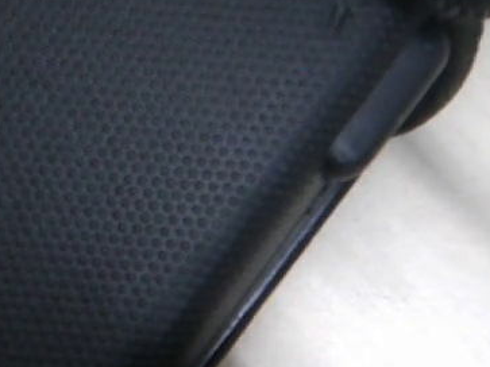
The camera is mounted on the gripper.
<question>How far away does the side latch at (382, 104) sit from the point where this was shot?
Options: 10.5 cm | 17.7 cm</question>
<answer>10.5 cm</answer>
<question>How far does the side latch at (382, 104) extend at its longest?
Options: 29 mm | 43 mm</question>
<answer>29 mm</answer>
